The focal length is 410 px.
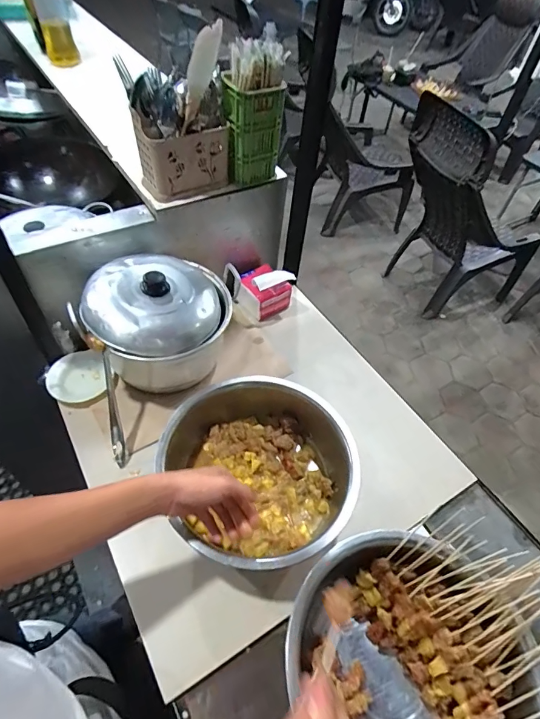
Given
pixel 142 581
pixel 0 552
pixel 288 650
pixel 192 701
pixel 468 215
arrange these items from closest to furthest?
pixel 0 552
pixel 288 650
pixel 192 701
pixel 142 581
pixel 468 215

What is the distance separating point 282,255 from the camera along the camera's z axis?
3.268 feet

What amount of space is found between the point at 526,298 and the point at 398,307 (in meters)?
0.698

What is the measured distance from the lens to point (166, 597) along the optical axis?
580 mm

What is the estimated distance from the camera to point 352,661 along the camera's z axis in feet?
1.781

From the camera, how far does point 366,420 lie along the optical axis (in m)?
0.819

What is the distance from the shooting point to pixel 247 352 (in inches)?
35.84

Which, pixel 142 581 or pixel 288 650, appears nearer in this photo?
pixel 288 650

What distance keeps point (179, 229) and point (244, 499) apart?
56.1 cm

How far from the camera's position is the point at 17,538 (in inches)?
15.56

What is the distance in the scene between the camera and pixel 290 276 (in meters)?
0.892

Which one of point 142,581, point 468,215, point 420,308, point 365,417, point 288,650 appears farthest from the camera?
point 420,308

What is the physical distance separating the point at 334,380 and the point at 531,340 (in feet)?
6.401

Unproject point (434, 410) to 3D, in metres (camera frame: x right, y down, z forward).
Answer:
(0.786, 0.247, 1.957)

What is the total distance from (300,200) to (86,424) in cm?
64.3

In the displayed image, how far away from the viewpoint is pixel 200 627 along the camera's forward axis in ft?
1.853

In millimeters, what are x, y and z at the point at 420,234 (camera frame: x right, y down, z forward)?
(858, -716, 2346)

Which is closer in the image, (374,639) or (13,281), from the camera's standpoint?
(374,639)

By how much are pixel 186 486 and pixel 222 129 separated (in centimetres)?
62.4

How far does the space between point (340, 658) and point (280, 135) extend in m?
0.864

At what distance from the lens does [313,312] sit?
94.6cm

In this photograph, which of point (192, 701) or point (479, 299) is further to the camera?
point (479, 299)

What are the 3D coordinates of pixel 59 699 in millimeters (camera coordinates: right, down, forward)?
(-185, 299, 352)
